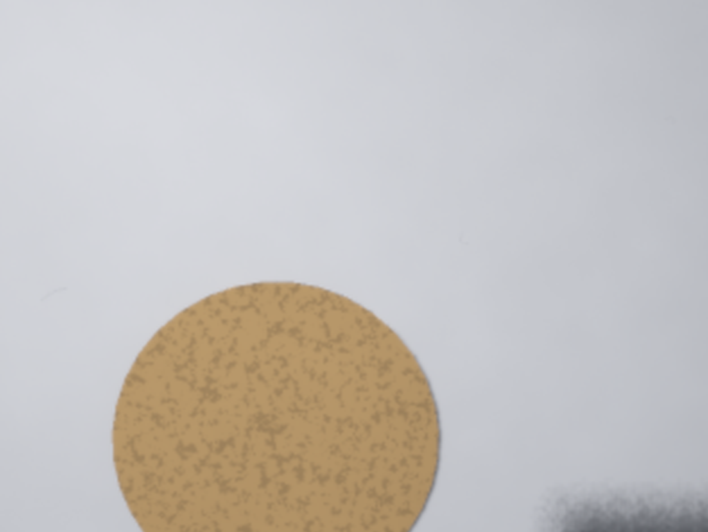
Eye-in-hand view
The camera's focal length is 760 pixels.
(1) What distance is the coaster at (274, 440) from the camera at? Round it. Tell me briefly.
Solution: Looks like 23 cm.
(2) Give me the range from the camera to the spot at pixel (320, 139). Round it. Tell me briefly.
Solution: 23 cm or so.
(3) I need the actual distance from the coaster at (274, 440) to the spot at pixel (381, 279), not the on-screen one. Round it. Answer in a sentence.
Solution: It's about 6 cm.
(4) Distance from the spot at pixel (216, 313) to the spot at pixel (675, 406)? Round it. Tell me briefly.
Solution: Approximately 15 cm.
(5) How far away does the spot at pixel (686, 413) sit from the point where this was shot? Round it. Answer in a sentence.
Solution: It's about 24 cm away.
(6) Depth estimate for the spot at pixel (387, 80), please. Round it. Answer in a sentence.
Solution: The camera is 23 cm from the spot at pixel (387, 80).
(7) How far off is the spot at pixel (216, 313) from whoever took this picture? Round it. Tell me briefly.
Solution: 22 cm, roughly.
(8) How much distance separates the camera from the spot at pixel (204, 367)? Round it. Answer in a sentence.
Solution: That's 22 cm.
